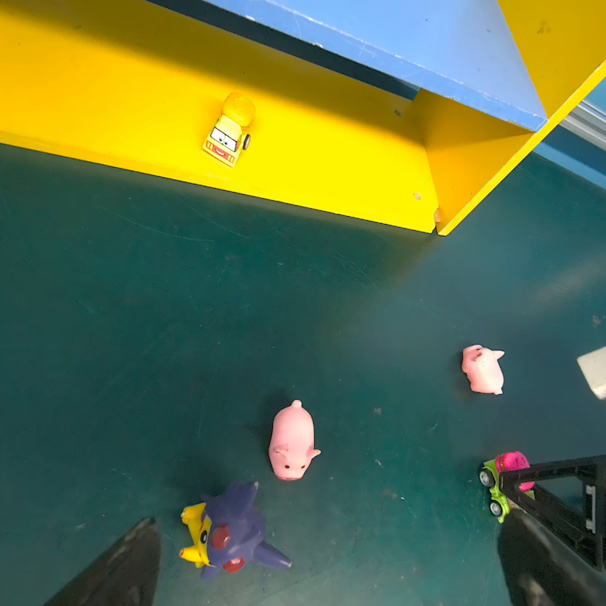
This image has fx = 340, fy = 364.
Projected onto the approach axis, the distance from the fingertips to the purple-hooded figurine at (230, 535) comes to 48 millimeters.
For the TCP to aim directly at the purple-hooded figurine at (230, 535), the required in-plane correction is 46 millimeters left and 70 millimeters down.
